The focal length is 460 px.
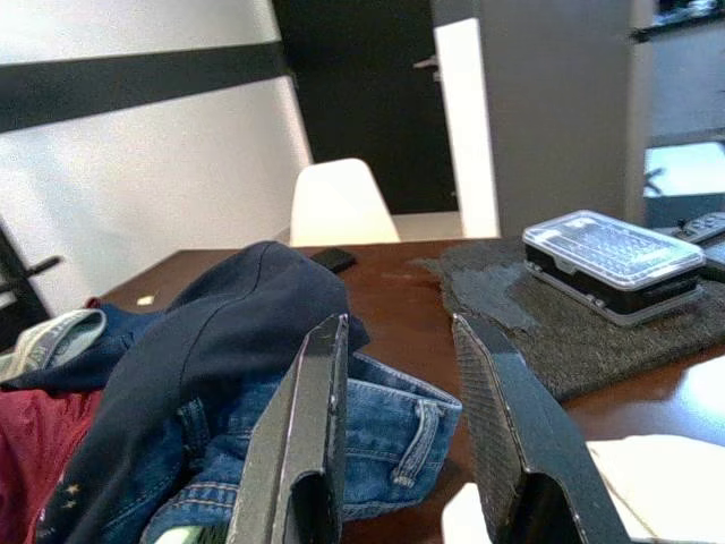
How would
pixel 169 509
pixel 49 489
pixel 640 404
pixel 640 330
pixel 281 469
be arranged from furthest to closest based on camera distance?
pixel 640 330 > pixel 640 404 > pixel 49 489 > pixel 169 509 > pixel 281 469

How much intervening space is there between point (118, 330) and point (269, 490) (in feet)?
1.308

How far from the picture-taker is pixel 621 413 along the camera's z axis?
0.348 metres

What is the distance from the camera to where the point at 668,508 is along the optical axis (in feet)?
0.754

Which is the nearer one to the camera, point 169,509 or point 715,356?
point 169,509

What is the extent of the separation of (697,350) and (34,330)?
56.6cm

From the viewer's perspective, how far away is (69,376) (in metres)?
0.311

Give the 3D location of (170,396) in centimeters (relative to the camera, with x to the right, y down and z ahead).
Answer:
(-9.4, 6.2, 23.0)

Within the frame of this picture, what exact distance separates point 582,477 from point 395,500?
0.808 feet

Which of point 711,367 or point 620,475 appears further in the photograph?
point 711,367

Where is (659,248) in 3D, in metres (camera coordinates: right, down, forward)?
(0.275, -0.021, 0.416)

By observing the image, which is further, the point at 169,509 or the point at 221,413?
the point at 221,413

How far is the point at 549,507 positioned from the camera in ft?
0.208

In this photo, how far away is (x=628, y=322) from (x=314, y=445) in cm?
41.7

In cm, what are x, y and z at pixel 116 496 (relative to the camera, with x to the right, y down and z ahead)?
(-12.1, 11.2, 23.0)

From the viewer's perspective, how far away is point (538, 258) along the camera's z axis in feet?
1.637

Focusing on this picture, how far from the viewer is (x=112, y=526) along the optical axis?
0.237m

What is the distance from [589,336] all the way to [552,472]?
1.291 ft

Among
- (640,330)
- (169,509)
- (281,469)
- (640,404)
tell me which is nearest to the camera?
(281,469)

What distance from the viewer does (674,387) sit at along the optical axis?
359mm

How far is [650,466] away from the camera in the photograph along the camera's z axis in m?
0.252

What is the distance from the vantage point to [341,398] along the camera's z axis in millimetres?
83
